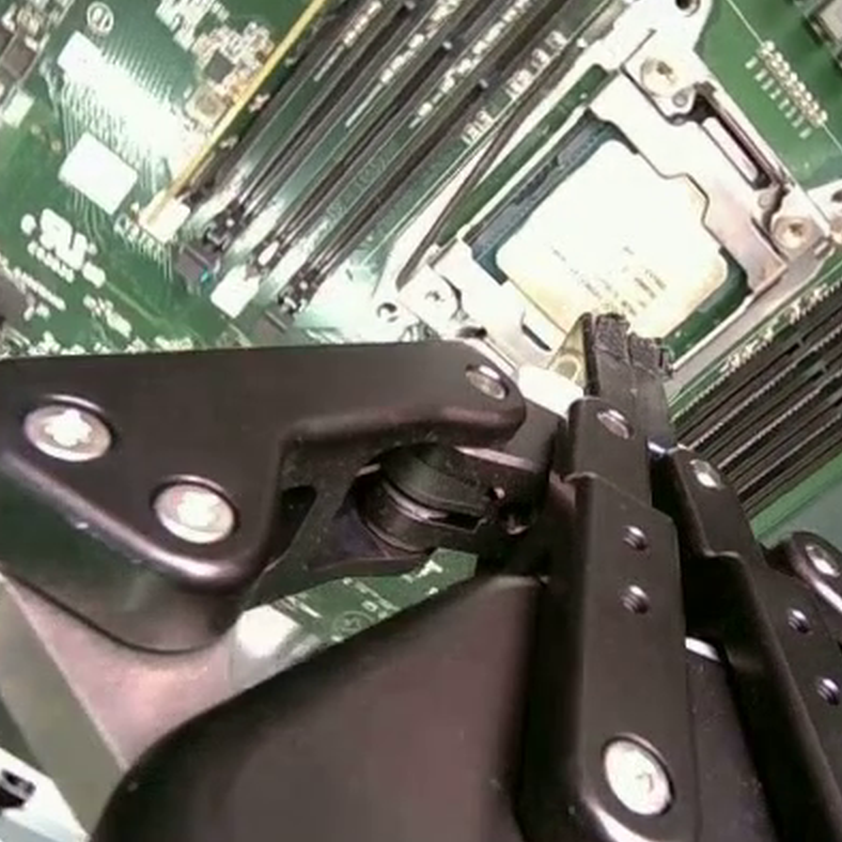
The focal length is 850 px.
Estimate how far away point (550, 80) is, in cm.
17.8
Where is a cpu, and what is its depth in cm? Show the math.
Pixel: (618, 246)
Edges: (553, 322), (692, 192)
Size in pixels = sqrt((692 - 553)^2 + (322 - 192)^2) = 190 px
True size: about 4.2 cm
Depth = focal length * true size / size in pixels = 850 * 4.2 / 190 = 18.8 cm
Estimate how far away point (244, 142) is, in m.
0.181
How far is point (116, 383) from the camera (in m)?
0.079
